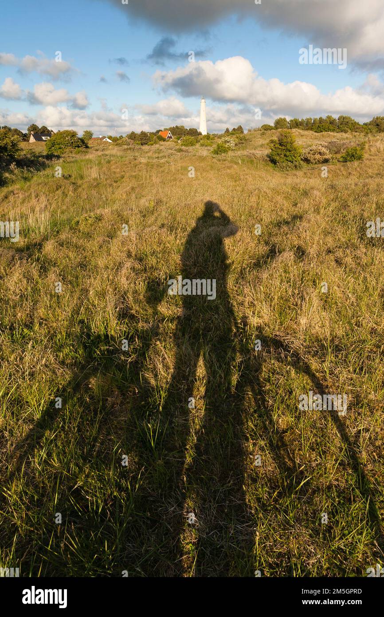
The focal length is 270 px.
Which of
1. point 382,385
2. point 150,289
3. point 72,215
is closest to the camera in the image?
point 382,385

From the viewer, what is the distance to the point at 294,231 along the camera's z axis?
5.71 metres

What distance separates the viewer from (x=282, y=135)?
18.0 m

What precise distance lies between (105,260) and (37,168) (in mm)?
13593

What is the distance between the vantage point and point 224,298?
3873 millimetres

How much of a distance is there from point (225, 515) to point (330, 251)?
4.76 meters

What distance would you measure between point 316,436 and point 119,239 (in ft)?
16.6

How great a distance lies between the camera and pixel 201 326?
332cm

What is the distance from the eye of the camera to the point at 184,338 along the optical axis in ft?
10.1

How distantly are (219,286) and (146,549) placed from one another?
3.29 meters

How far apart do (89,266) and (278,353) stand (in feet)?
11.7

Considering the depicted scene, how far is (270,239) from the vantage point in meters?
5.60

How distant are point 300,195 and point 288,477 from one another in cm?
968

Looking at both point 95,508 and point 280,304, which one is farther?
point 280,304

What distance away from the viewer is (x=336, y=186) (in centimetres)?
1034

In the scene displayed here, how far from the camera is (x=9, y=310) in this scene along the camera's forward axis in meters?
3.46

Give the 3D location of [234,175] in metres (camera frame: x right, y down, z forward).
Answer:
(2.14, -6.71, 13.45)

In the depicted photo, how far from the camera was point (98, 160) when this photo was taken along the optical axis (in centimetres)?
1775

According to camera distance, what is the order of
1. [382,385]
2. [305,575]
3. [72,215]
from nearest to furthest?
[305,575] → [382,385] → [72,215]

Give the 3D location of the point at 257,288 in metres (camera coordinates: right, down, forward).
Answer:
(0.91, -0.28, 3.72)

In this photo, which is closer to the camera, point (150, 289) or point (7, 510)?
point (7, 510)

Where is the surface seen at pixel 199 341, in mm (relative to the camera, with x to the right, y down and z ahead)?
(89, 379, 3057)
